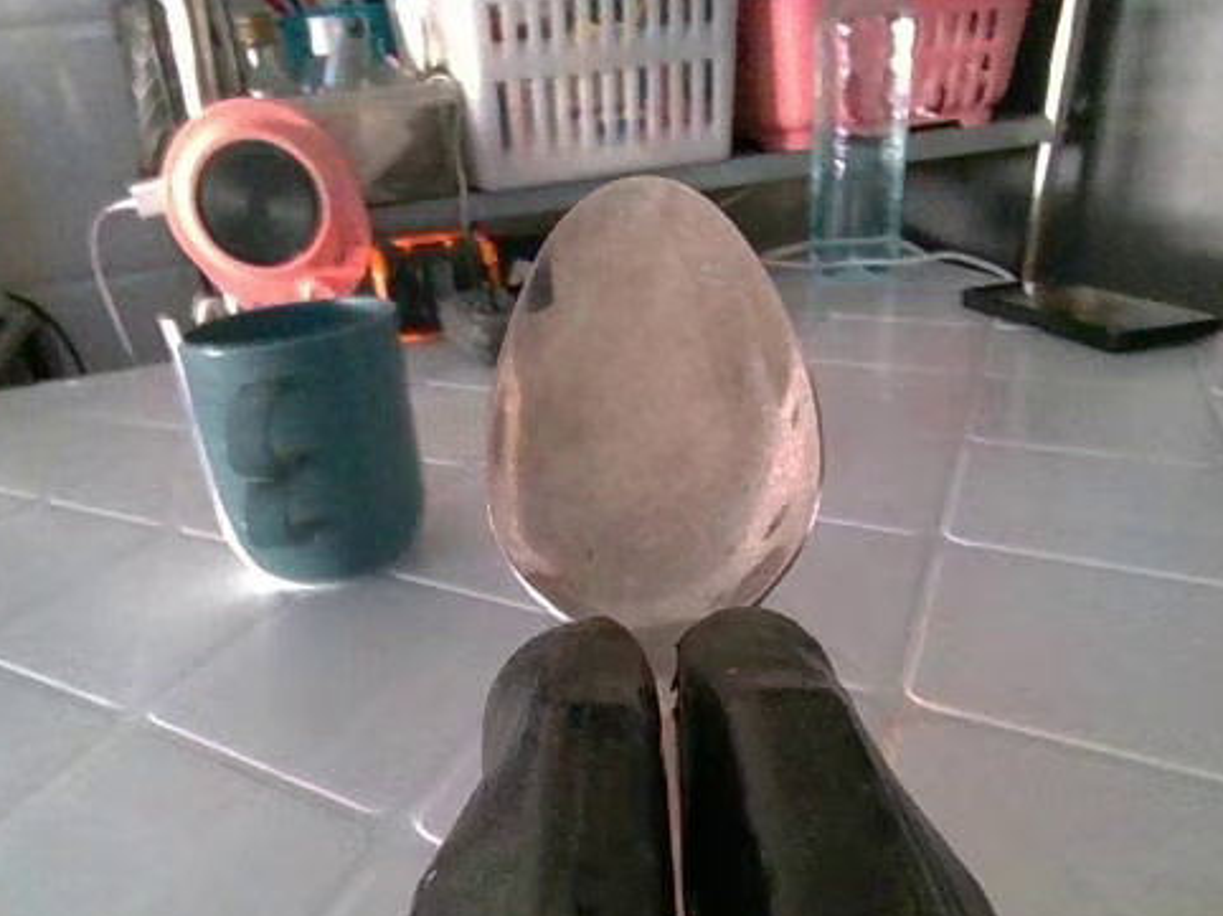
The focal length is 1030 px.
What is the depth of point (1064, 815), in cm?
23.2
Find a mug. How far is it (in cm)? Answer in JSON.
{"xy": [293, 389], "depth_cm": 33.1}
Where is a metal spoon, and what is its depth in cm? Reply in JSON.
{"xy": [655, 442], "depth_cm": 12.7}
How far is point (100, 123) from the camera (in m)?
0.95
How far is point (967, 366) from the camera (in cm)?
55.6
